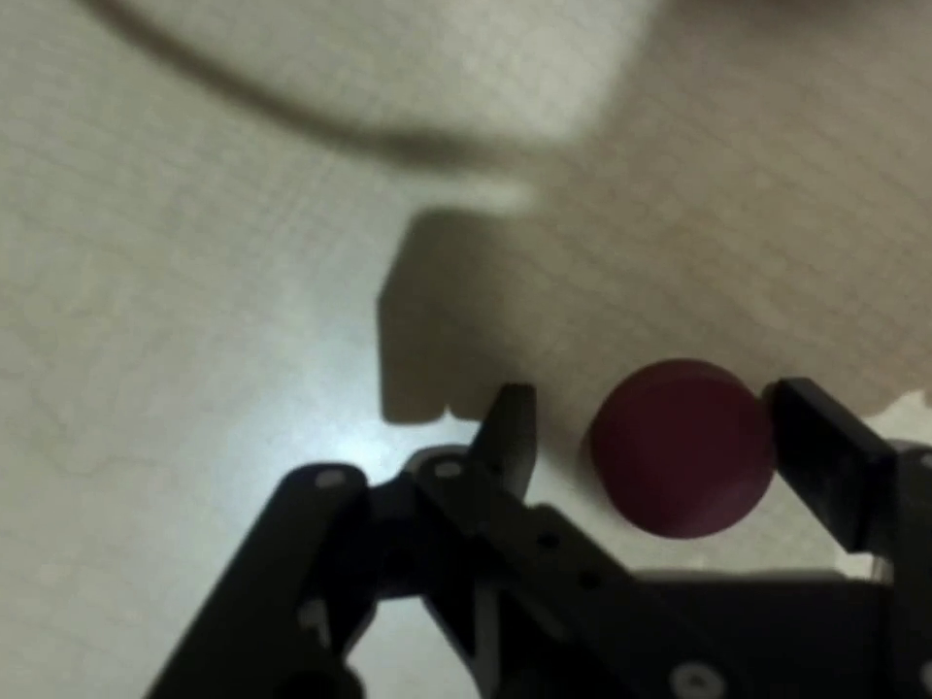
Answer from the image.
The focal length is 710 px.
The real-world width of the dark red round lid at (682, 459) is close to 3.9 centimeters.
